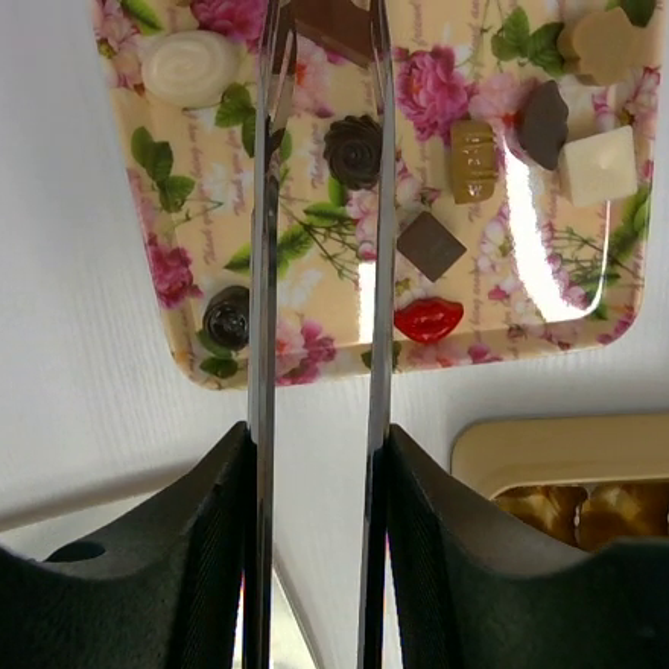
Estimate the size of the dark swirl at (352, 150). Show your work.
Real size ≈ 2.9 cm
Opposite edges: (352, 116), (352, 189)
Apparent size = 189 - 116 = 73 px
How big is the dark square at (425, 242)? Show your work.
Real size ≈ 2.4 cm
Opposite edges: (409, 226), (449, 266)
Apparent size = sqrt((449 - 409)^2 + (266 - 226)^2) = 57 px
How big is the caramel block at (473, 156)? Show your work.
Real size ≈ 3.0 cm
Opposite edges: (473, 120), (473, 201)
Apparent size = 201 - 120 = 81 px
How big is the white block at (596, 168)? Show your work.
Real size ≈ 2.9 cm
Opposite edges: (560, 177), (634, 159)
Apparent size = sqrt((634 - 560)^2 + (177 - 159)^2) = 76 px
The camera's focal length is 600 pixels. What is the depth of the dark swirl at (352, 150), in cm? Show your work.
Depth = focal length * real size / apparent size = 600 * 2.9 / 73 = 23.8 cm
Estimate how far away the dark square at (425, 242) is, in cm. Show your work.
Depth = focal length * real size / apparent size = 600 * 2.4 / 57 = 25.3 cm
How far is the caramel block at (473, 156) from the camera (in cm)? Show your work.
Depth = focal length * real size / apparent size = 600 * 3.0 / 81 = 22.2 cm
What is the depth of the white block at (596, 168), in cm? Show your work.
Depth = focal length * real size / apparent size = 600 * 2.9 / 76 = 22.9 cm
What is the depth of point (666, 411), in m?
0.300
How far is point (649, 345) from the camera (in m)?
0.287
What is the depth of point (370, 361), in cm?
28.0
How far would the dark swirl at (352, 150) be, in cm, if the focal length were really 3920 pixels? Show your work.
Depth = focal length * real size / apparent size = 3920 * 2.9 / 73 = 155.7 cm
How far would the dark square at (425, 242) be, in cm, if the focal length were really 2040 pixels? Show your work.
Depth = focal length * real size / apparent size = 2040 * 2.4 / 57 = 85.9 cm
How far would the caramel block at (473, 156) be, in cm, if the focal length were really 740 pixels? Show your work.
Depth = focal length * real size / apparent size = 740 * 3.0 / 81 = 27.4 cm
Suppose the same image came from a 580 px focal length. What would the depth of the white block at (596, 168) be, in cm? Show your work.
Depth = focal length * real size / apparent size = 580 * 2.9 / 76 = 22.1 cm
